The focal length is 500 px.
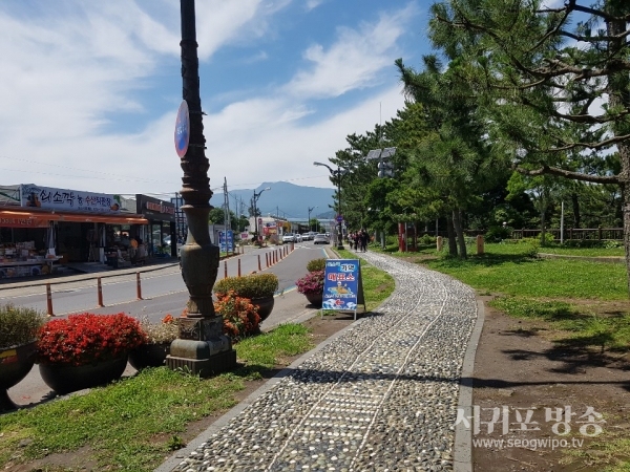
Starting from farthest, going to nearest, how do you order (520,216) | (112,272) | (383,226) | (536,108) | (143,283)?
1. (520,216)
2. (383,226)
3. (112,272)
4. (143,283)
5. (536,108)

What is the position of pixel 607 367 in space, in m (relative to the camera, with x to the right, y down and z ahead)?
(3.57, 1.61, 6.08)

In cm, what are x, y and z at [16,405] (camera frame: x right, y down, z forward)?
(-334, 190, 557)

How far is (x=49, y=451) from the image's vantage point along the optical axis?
3.90 meters

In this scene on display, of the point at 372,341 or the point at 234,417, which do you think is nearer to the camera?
the point at 234,417

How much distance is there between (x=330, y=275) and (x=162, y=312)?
4635 millimetres

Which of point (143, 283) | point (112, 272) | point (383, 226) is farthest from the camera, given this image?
point (383, 226)

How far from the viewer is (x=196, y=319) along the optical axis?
18.8 feet

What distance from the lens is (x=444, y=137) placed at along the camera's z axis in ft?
36.3

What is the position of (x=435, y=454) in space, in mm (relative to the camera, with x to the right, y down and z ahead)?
(900, 1638, 3730)

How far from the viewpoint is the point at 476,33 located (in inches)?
236

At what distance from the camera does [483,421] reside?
14.5 feet

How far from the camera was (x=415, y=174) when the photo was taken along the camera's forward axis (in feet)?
66.7

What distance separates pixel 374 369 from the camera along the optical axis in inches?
237

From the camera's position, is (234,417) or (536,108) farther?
(536,108)

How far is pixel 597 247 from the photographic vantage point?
29453mm

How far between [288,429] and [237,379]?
158cm

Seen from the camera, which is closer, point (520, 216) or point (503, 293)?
point (503, 293)

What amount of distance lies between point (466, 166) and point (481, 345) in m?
3.03

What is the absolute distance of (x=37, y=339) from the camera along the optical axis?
5.58m

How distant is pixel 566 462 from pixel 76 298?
51.3 feet

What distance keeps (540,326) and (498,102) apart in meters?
4.53

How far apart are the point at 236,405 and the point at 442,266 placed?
58.4 feet
